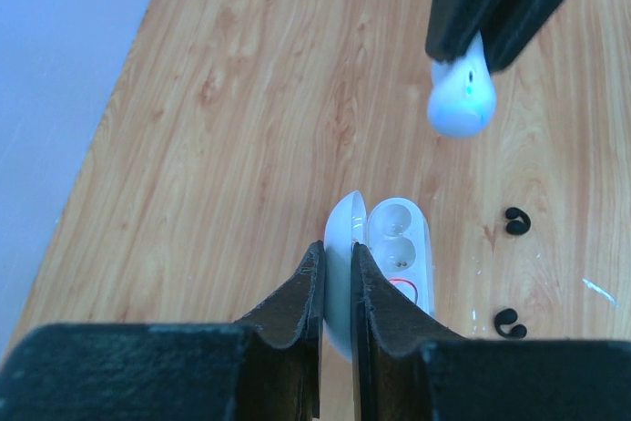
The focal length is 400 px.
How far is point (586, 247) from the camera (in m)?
0.346
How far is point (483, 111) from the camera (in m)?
0.091
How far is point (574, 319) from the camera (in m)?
0.330
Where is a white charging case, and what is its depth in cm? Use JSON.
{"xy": [391, 231], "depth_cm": 15.6}
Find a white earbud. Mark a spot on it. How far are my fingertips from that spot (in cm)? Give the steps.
Where the fingertips would meet: pixel (340, 252), depth ~ 14.9 cm
White earbud: pixel (463, 97), depth ~ 8.9 cm
Ahead = object depth - fingertip depth = 8.9 - 14.9 = -6.0 cm
Right of the fingertips ~ 2.9 cm
Down from the fingertips ~ -4.2 cm
Straight-line distance = sqrt(ahead**2 + right**2 + down**2) = sqrt((-6.0)**2 + 2.9**2 + (-4.2)**2) = 7.9 cm
